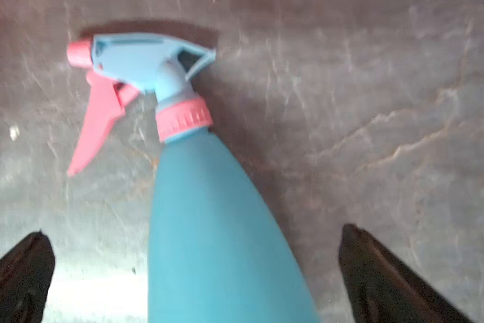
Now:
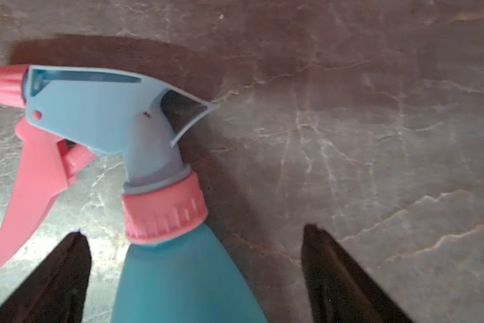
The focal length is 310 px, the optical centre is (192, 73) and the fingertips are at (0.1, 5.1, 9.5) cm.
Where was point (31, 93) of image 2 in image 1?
[95, 54]
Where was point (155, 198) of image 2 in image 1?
[176, 108]
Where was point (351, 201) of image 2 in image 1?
[322, 123]
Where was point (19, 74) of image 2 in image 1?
[87, 41]
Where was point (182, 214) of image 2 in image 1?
[195, 116]
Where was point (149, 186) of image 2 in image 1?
[172, 102]
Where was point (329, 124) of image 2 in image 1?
[297, 66]
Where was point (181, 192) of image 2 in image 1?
[193, 104]
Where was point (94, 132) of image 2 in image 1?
[135, 73]
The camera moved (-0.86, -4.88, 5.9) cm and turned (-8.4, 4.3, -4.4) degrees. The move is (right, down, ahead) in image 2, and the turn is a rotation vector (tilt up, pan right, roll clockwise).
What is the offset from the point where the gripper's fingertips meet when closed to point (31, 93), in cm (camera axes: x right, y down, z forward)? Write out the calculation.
Match in image 1: (95, 54)
Lens distortion: small
Corrected for the turn = (95, 54) rotated by (8.4, -4.3, 4.4) degrees = (70, -2)
Shift in y = -2 - 93 = -95 px
Pixels from centre = -2 - 73 = -75 px
Depth = (focal length * move down - pixels from centre * move ahead) / shift = (310 * (-4.88) - (-75) * 5.9) / (-95) = (-1512.8 - (-442.5)) / (-95) = -1070.3 / (-95) = 11.3 cm
Right of the camera = (x - centre x) * depth / focal length = (31 - 192) * 11.3 / 310 = -5.9 cm
Down from the camera = (y - centre y) * depth / focal length = (93 - 73) * 11.3 / 310 = 0.7 cm
From the fingertips = (right, down, depth) - fingertips = (-5.9, 0.7, 11.3) - (0.1, 5.1, 9.5) = (-6.0, -4.4, 1.8) cm
Between the fingers? no
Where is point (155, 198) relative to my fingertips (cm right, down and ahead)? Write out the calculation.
Match in image 1: (176, 108)
Lens distortion: small
Corrected for the turn = (176, 108) rotated by (8.4, -4.3, 4.4) degrees = (152, 60)
Shift in y = 60 - 198 = -138 px
Pixels from centre = 60 - 73 = -13 px
Depth = (focal length * move down - pixels from centre * move ahead) / shift = (310 * (-4.88) - (-13) * 5.9) / (-138) = (-1512.8 - (-76.7)) / (-138) = -1436.1 / (-138) = 10.4 cm
Right of the camera: about -1.2 cm
Down from the camera: about 3.9 cm
From the fingertips = (right, down, depth) - fingertips = (-1.2, 3.9, 10.4) - (0.1, 5.1, 9.5) = (-1.3, -1.2, 0.9) cm
Between the fingers? maybe
